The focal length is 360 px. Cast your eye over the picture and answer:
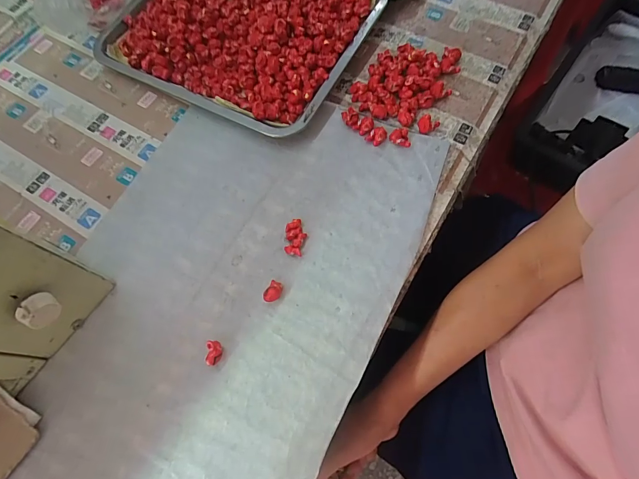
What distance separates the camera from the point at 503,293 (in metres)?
0.361

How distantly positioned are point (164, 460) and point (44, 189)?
31.7 centimetres

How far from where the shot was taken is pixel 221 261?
359mm

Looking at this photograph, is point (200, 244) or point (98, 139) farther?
point (98, 139)

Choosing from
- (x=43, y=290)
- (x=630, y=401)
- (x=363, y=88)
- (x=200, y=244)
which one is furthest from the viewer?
(x=363, y=88)

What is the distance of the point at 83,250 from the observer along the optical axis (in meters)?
0.373

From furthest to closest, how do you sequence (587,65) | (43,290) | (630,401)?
(587,65)
(43,290)
(630,401)

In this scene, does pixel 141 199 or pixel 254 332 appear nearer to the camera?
pixel 254 332

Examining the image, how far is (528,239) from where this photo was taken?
35.5 cm

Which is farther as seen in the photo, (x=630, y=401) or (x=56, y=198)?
(x=56, y=198)

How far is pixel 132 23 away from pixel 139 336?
0.405 m

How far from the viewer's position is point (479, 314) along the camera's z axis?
36.7 centimetres

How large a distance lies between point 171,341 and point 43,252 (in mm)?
125

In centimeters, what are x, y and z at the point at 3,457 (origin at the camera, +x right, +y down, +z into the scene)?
(-25.3, 17.5, 28.9)

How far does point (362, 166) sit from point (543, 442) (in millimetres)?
320

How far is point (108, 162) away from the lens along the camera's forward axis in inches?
16.25

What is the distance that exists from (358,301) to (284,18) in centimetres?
35.9

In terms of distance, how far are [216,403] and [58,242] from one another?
9.42 inches

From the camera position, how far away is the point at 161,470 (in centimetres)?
28.9

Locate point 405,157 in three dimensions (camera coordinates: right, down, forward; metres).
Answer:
(0.093, -0.088, 0.391)

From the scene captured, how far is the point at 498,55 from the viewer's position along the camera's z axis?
43.6 centimetres

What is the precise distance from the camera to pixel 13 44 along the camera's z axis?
0.496 meters

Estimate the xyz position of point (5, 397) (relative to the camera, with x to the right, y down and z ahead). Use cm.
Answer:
(-26.4, 13.3, 30.4)
